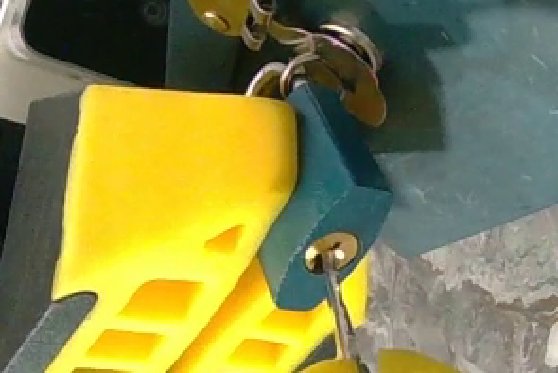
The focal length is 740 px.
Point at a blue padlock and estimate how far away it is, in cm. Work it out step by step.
Position in the image: (331, 218)
Opposite edges: (292, 196), (389, 212)
Span in pixels = sqrt((389 - 292)^2 + (212 - 196)^2) = 98 px
Real span ≈ 1.3 cm
Distance from the camera = focal length * real span / span in pixels = 740 * 1.3 / 98 = 9.8 cm
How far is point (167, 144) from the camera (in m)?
0.10
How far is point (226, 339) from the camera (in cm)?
11.2
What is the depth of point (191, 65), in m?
0.14
